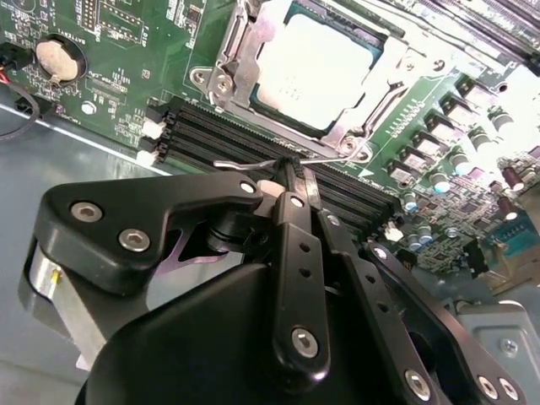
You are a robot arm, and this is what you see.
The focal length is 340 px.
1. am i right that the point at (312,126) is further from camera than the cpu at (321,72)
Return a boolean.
True
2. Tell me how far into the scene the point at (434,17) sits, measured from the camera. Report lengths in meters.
0.132m
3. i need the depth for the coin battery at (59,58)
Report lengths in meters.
0.161m
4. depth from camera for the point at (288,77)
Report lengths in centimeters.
15.0cm
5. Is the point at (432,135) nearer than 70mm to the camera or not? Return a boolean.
False
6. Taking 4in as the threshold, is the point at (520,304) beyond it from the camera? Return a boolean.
True
